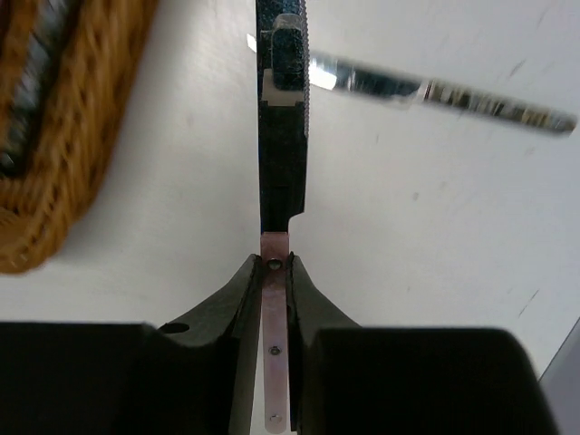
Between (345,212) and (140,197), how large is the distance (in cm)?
14.0

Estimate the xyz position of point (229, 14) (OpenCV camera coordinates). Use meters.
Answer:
(-0.037, -0.125, 0.212)

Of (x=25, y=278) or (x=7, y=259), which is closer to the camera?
(x=7, y=259)

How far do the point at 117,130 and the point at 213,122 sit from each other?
0.06 metres

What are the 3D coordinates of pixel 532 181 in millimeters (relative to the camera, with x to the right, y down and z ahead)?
(183, -31, 266)

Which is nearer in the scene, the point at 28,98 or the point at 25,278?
the point at 28,98

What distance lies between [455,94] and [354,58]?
74 millimetres

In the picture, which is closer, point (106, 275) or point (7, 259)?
point (7, 259)

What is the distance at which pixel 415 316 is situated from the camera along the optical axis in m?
0.28

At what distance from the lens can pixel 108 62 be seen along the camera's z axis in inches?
6.26

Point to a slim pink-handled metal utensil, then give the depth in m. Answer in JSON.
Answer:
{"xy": [275, 307], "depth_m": 0.138}

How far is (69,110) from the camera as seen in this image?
0.16 meters

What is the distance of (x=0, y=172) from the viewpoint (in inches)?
7.99

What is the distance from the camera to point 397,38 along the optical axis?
0.23m

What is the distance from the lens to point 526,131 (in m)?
0.26

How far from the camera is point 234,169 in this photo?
0.777 ft

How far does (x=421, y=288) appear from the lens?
27.8 centimetres

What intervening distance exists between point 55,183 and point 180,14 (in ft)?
0.40
